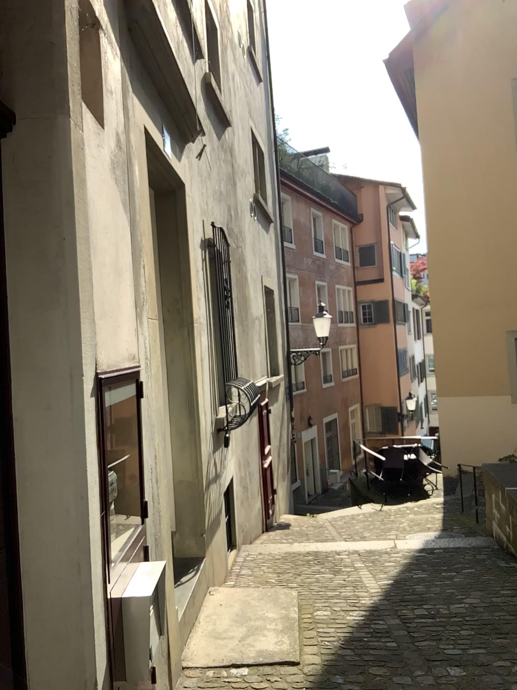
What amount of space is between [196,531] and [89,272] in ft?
9.43

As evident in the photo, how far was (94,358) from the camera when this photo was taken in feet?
6.28

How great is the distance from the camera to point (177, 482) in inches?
164

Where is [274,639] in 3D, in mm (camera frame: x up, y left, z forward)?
(-1714, -88, 3348)

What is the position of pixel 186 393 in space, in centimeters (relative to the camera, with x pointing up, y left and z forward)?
(-38, 55, 430)

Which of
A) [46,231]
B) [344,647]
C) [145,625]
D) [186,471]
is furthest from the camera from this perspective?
[186,471]

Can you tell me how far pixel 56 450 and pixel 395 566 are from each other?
12.6 ft

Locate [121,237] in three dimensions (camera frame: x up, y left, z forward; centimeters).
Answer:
(43, 56, 234)

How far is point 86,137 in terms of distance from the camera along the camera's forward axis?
2.05m

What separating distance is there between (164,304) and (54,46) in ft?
8.64

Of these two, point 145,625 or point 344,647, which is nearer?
point 145,625

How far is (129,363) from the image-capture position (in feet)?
7.83

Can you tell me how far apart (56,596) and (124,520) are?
77 cm

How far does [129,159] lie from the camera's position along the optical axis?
2.54 m

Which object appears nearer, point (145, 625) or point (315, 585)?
point (145, 625)

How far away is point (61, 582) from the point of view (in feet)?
5.80

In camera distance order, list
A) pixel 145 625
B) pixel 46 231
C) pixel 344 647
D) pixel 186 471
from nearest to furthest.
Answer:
pixel 46 231 < pixel 145 625 < pixel 344 647 < pixel 186 471

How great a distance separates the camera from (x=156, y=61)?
3217mm

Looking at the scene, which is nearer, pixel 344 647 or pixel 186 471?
pixel 344 647

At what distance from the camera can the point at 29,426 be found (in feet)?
5.80

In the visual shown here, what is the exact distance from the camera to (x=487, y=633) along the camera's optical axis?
3.44 m

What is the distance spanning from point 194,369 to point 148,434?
1.62m

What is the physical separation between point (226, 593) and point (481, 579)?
6.43 feet
